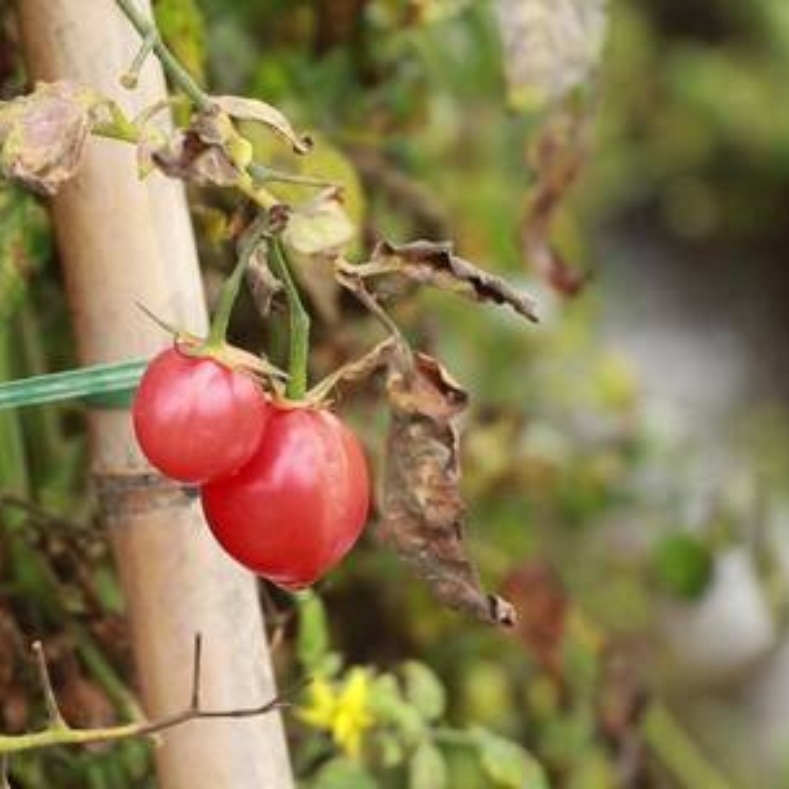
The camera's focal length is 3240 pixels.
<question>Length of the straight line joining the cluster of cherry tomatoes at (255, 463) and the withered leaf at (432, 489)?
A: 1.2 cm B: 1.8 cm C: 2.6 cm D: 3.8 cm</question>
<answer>D</answer>
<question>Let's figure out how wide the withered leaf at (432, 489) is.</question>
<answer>1.4 cm.</answer>
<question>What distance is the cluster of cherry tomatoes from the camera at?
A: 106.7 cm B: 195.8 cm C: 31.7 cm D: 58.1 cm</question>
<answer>D</answer>
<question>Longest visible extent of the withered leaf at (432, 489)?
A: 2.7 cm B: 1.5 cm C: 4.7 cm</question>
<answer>C</answer>
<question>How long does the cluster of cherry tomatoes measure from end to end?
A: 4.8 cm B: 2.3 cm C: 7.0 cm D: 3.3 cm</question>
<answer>A</answer>
